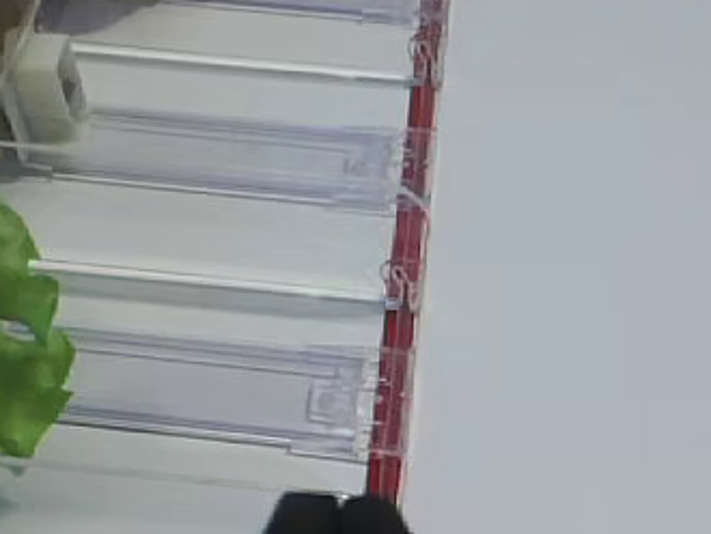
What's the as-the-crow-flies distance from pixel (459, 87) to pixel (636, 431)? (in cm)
16.9 centimetres
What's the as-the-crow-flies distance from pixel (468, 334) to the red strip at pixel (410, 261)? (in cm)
3.7 centimetres
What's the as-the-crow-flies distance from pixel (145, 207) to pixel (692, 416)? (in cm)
20.4 centimetres
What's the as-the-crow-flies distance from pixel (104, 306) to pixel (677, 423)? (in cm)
19.3 centimetres
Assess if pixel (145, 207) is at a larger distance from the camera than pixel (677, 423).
yes
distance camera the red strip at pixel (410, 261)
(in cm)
37.5 centimetres
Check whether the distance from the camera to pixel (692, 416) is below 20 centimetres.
no
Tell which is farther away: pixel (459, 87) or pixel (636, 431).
pixel (459, 87)
